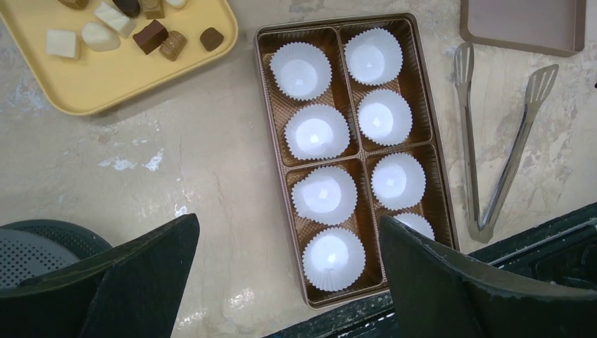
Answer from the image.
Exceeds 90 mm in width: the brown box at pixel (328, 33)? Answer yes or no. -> yes
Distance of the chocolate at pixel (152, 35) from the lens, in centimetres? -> It's roughly 32.9 cm from the lens.
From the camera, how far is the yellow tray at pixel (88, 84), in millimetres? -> Its depth is about 337 mm.
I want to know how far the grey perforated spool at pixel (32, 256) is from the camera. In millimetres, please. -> It's about 280 mm away.
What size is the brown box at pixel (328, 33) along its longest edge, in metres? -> Estimated 0.323 m.
